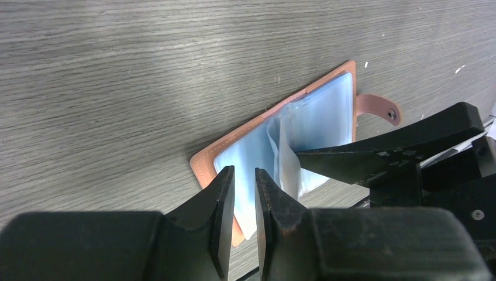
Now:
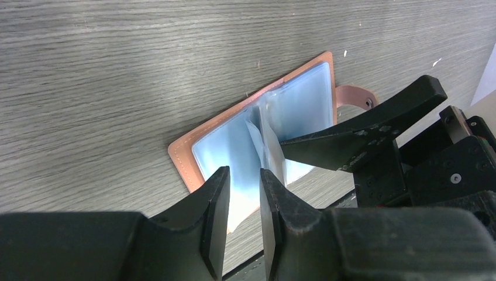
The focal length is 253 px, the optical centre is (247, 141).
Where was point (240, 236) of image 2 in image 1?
[252, 244]
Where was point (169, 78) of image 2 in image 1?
[190, 96]
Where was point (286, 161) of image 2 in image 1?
[301, 171]
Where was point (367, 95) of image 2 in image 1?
[390, 105]
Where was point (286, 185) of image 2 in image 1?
[301, 194]
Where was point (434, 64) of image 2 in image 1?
[457, 71]
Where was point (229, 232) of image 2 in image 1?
[245, 239]
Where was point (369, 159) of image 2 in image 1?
[387, 176]
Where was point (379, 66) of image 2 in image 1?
[399, 76]
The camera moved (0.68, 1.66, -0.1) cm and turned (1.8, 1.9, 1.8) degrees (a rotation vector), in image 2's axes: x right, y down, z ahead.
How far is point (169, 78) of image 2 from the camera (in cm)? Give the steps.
Same point in image 1: (190, 96)
Lens distortion: small
Corrected for the turn = (190, 96) rotated by (-1.8, -1.9, -1.8) degrees = (180, 106)
Shift in y = 106 − 78 = 28 px
Pixels from centre = 106 − 141 = -35 px
Depth = (focal length × move down − pixels from centre × move ahead) ÷ shift = (253 × 1.66 − (-35) × (-0.1)) ÷ 28 = (419.98 − 3.5) ÷ 28 = 416.48 ÷ 28 = 14.9 cm
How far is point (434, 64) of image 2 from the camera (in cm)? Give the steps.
Same point in image 1: (457, 71)
Lens distortion: small
Corrected for the turn = (457, 71) rotated by (-1.8, -1.9, -1.8) degrees = (439, 75)
Shift in y = 75 − 64 = 11 px
Pixels from centre = 75 − 141 = -66 px
Depth = (focal length × move down − pixels from centre × move ahead) ÷ shift = (253 × 1.66 − (-66) × (-0.1)) ÷ 11 = (419.98 − 6.6) ÷ 11 = 413.38 ÷ 11 = 37.6 cm
